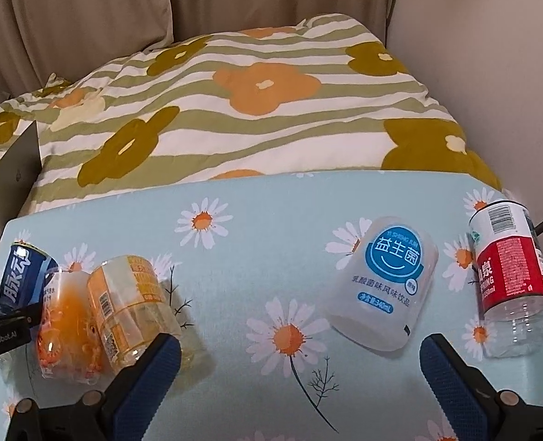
* **flowery desk visible:** yes
* **the bed at <225, 95>-the point at <372, 342> closer to camera:** the point at <372, 342>
